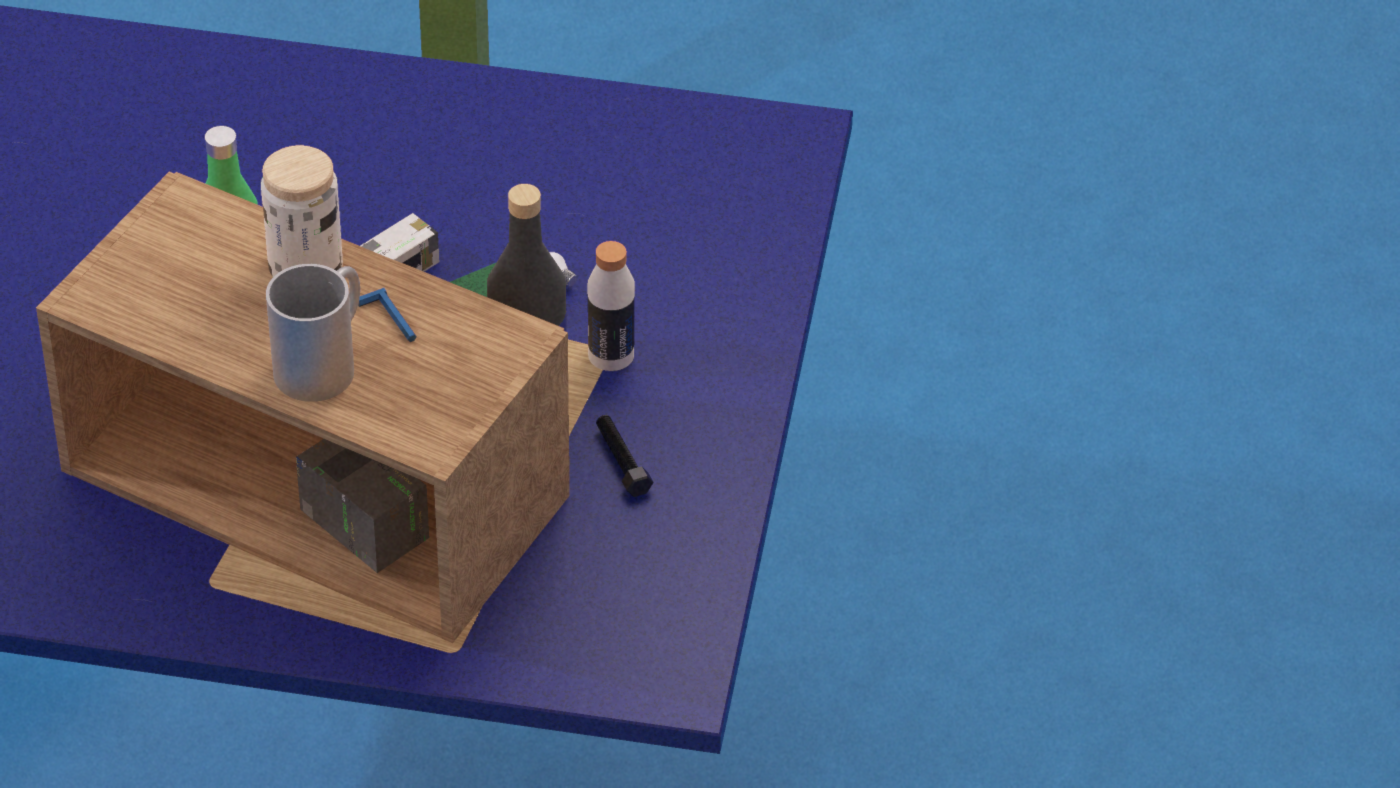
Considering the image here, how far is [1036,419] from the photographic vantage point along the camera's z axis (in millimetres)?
4994

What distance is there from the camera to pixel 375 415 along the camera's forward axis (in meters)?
3.384

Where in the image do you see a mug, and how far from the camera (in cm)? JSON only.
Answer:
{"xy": [312, 330], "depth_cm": 333.0}

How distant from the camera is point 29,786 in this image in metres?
4.529

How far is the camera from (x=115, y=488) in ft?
11.830

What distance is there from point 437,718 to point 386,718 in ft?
0.208

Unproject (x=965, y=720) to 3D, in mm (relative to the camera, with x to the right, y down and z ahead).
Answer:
(331, 407, 4626)

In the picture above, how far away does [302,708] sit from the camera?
4.622 meters

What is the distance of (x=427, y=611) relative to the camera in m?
3.498

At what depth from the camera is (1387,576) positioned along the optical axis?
4.807 m

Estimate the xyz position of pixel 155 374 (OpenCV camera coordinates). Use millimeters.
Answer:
(-545, -20, 3710)

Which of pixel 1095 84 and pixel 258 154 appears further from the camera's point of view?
pixel 1095 84

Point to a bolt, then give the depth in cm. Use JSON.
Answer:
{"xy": [633, 473], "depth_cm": 361.0}

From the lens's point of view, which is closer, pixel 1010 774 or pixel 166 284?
pixel 166 284

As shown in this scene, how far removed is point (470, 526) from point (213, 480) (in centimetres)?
32.6

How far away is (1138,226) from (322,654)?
2095mm

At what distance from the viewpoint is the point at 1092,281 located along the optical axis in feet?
17.009

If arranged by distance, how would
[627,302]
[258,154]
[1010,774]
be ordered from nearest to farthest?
[627,302], [258,154], [1010,774]

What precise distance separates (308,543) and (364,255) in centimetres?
28.2
